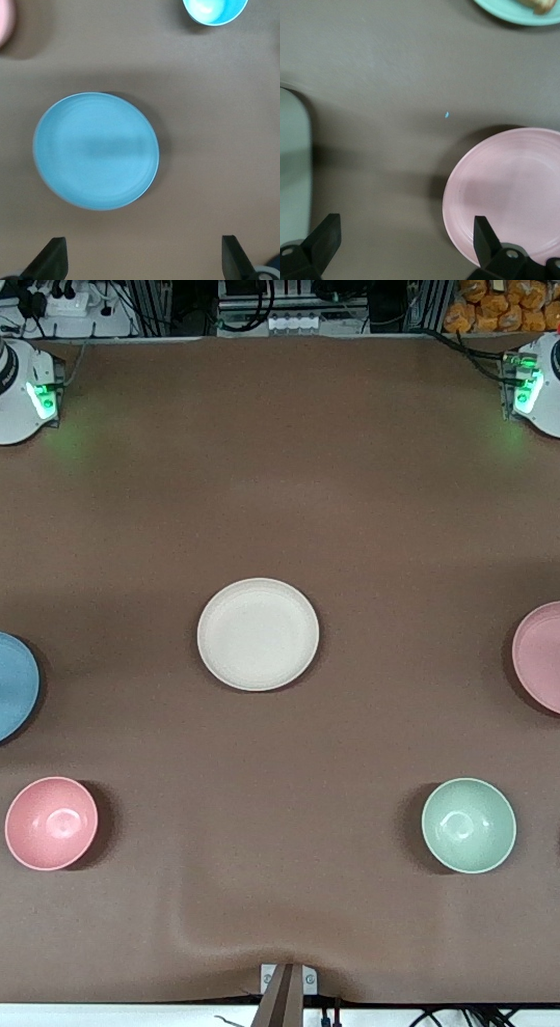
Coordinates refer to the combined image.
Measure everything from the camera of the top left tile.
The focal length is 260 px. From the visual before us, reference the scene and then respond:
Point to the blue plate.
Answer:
[96, 150]

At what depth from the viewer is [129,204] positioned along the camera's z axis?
1.552 feet

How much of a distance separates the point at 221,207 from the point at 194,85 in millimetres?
218

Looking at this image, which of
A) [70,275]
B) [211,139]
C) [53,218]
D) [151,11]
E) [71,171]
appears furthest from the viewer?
[70,275]

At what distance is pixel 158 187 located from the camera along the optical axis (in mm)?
457

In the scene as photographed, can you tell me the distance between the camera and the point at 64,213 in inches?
19.42

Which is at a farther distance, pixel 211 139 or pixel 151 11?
pixel 211 139

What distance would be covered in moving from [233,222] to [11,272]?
1.472 feet

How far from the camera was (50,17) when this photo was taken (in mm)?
395

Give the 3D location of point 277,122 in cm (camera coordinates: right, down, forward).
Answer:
(21.9, -2.8, 40.0)

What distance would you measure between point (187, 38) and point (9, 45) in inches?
10.51

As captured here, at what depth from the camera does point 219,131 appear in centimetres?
41.5

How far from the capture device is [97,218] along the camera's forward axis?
0.489 m

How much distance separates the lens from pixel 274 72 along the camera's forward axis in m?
0.378

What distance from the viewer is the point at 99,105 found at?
1.384 ft

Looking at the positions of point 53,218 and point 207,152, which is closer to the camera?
point 207,152

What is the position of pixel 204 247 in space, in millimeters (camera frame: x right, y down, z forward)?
(122, 202, 482)

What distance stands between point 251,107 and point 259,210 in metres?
0.187
